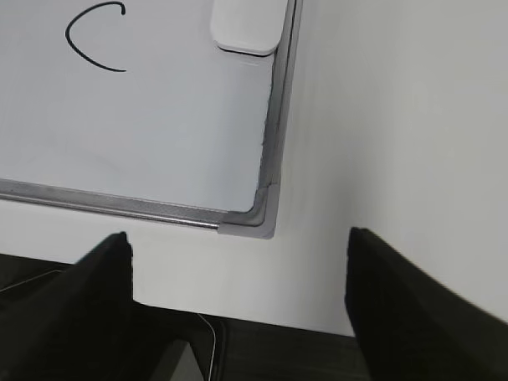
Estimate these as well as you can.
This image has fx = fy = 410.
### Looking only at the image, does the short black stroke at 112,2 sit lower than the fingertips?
No.

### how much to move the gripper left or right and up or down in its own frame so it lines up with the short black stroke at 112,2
11.1 cm to the left, then 5.7 cm up.

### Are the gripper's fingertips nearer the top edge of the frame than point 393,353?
Yes.

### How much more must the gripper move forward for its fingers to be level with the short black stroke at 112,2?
32.1 cm.

